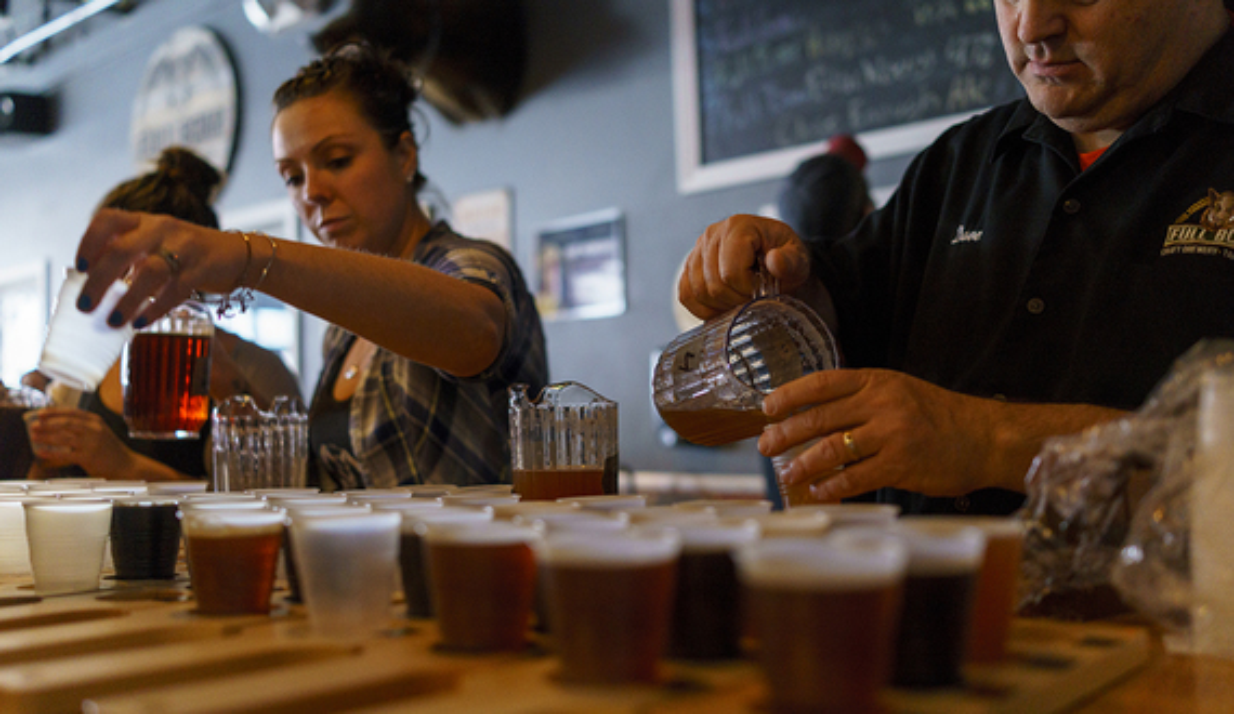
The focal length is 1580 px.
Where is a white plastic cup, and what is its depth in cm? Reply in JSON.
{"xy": [347, 570], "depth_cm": 102.9}
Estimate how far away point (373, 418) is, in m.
1.747
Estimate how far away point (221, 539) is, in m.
1.105
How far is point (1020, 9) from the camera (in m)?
1.442
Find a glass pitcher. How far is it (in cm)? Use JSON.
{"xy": [739, 366], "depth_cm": 137.7}
